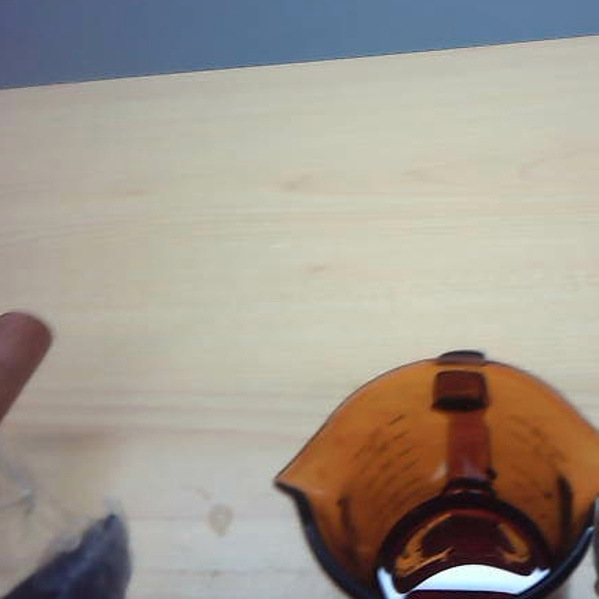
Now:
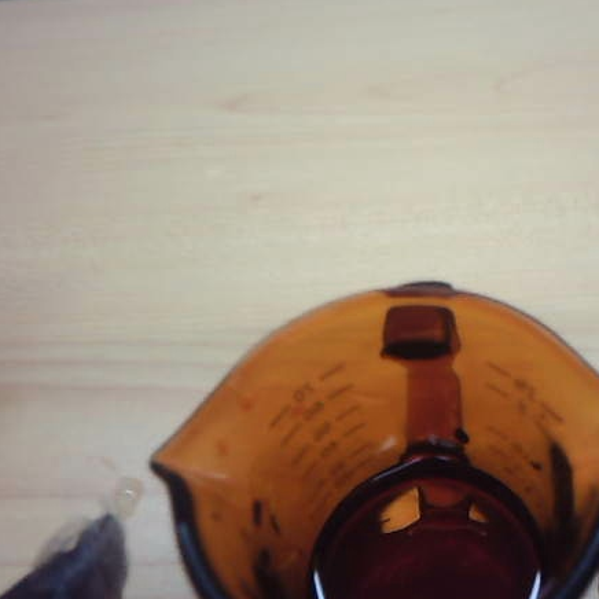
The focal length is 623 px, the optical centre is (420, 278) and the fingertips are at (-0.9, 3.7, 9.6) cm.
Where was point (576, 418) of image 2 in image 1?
[576, 457]
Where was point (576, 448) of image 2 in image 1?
[575, 480]
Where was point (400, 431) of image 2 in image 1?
[443, 468]
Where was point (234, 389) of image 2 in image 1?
[331, 431]
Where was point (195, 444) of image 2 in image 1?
[305, 469]
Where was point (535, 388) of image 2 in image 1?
[546, 434]
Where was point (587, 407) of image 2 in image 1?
[583, 449]
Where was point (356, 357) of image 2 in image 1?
[413, 410]
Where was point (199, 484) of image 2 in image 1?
[310, 497]
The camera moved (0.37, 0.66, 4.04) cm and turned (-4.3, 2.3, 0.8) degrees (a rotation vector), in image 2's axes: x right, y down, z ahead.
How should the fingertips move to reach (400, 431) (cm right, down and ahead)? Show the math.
In image 1: (443, 468)
Lens distortion: small
With the camera's turn undone = (443, 468) rotated by (4.3, -2.3, -0.8) degrees = (420, 418)
Shift in x = 420 - 400 = 20 px
Pixels from centre = 420 - 420 = 0 px
Depth = (focal length * move right - pixels from centre * move ahead) / shift = (623 * 0.37 - 0 * 4.04) / 20 = (230.51 - 0) / 20 = 230.51 / 20 = 11.5 cm
Right of the camera = (x - centre x) * depth / focal length = (400 - 420) * 11.5 / 623 = -0.4 cm
Down from the camera = (y - centre y) * depth / focal length = (431 - 278) * 11.5 / 623 = 2.8 cm
From the fingertips = (right, down, depth) - fingertips = (-0.4, 2.8, 11.5) - (-0.9, 3.7, 9.6) = (0.5, -0.9, 1.9) cm
If I closed now, would that point be between the fingertips? no
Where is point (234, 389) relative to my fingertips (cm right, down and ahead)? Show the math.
In image 1: (331, 431)
Lens distortion: small
With the camera's turn undone = (331, 431) rotated by (4.3, -2.3, -0.8) degrees = (309, 384)
Shift in x = 309 - 234 = 75 px
Pixels from centre = 309 - 420 = -111 px
Depth = (focal length * move right - pixels from centre * move ahead) / shift = (623 * 0.37 - (-111) * 4.04) / 75 = (230.51 - (-448.44)) / 75 = 678.95 / 75 = 9.1 cm
Right of the camera = (x - centre x) * depth / focal length = (234 - 420) * 9.1 / 623 = -2.7 cm
Down from the camera = (y - centre y) * depth / focal length = (389 - 278) * 9.1 / 623 = 1.6 cm
From the fingertips = (right, down, depth) - fingertips = (-2.7, 1.6, 9.1) - (-0.9, 3.7, 9.6) = (-1.8, -2.1, -0.5) cm
If I closed now, would that point be between the fingertips? no
